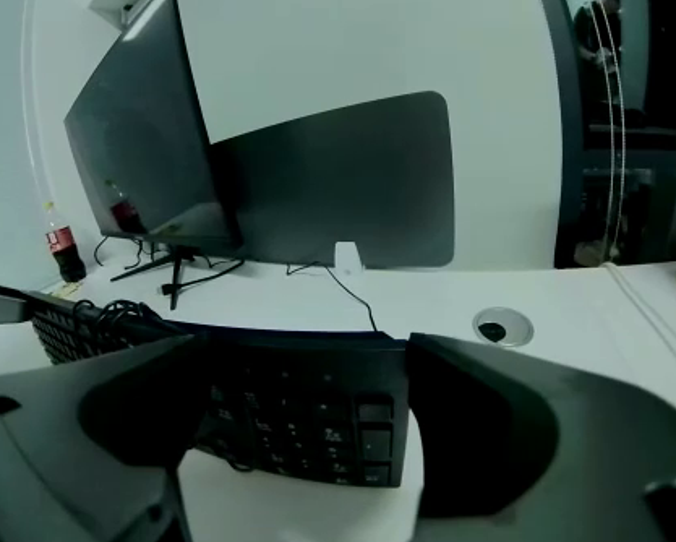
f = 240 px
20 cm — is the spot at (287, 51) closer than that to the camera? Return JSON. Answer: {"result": false}
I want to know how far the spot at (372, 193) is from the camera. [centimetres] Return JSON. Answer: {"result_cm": 33.0}
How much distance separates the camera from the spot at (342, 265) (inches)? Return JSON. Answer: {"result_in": 15.7}
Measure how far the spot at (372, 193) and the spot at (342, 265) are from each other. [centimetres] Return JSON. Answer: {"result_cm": 12.5}
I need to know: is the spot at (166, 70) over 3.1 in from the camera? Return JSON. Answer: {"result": true}
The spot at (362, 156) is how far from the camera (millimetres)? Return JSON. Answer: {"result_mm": 306}
